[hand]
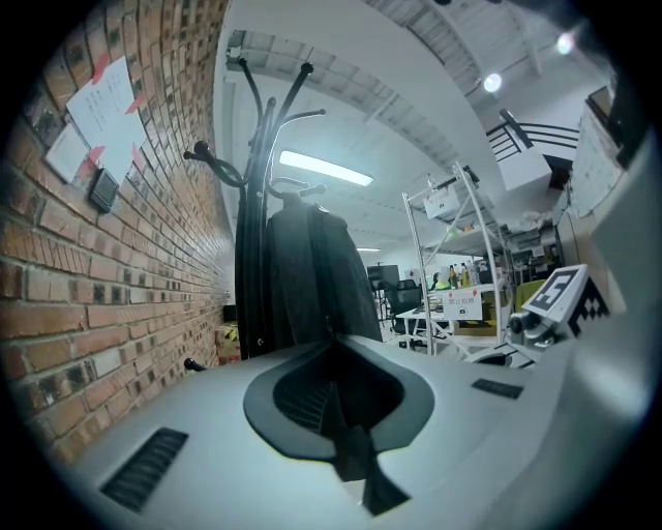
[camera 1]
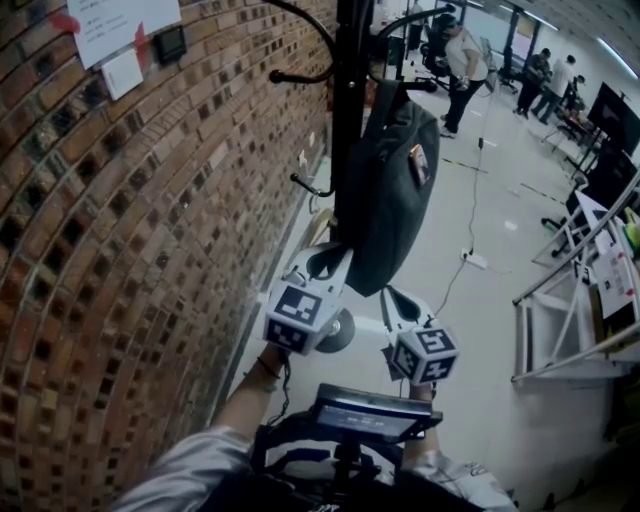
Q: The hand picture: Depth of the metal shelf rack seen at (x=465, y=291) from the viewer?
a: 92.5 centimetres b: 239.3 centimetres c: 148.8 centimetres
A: a: 92.5 centimetres
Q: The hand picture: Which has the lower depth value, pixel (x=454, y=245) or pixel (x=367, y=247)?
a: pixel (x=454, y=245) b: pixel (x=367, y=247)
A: a: pixel (x=454, y=245)
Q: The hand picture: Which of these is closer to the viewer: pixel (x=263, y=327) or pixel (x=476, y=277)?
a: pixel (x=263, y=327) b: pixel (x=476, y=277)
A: a: pixel (x=263, y=327)
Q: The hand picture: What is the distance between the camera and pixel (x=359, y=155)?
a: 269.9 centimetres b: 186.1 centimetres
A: b: 186.1 centimetres
